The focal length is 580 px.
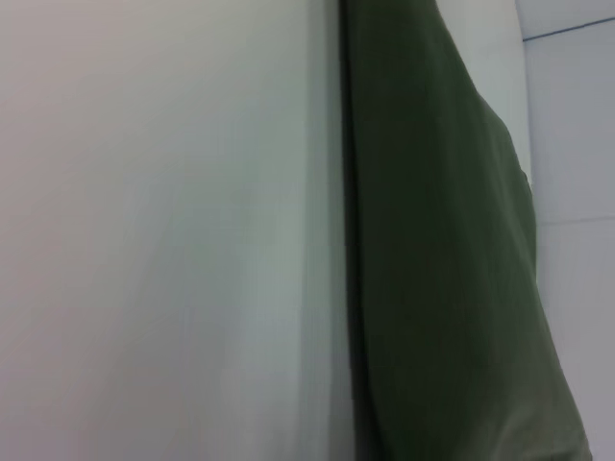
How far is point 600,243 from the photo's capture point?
0.843 metres

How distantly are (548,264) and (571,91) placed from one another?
1.046 ft

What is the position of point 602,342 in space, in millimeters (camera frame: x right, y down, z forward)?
(397, 143, 780)

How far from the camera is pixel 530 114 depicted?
0.997 metres

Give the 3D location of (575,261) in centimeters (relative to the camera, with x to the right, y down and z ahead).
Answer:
(39.3, 4.0, 84.7)

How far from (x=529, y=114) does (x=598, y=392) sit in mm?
472

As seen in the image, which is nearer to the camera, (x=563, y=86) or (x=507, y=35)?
(x=507, y=35)

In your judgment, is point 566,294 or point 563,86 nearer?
point 566,294

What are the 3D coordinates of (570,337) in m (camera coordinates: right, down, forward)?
(0.365, 0.141, 0.801)

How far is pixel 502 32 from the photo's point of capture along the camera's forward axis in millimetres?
740

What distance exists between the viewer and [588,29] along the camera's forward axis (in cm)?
101.8

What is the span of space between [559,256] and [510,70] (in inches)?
10.99

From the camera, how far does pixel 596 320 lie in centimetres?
79.6

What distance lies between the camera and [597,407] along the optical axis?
0.747 metres

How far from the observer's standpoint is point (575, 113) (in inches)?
37.84

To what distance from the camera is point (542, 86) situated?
1.013 metres

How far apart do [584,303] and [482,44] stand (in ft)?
1.406

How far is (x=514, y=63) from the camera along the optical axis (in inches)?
33.37

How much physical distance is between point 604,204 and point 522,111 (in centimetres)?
18.1

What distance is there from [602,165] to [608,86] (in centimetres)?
15.0
